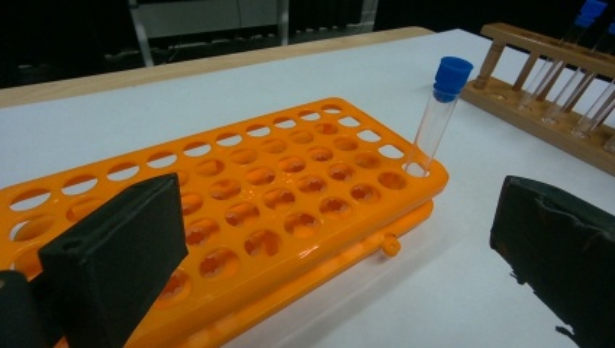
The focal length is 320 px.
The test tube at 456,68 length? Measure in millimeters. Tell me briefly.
It's about 72 mm long.

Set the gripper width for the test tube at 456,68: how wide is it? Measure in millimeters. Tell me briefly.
The test tube at 456,68: about 14 mm.

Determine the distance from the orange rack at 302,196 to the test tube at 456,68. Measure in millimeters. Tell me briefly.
About 103 mm.

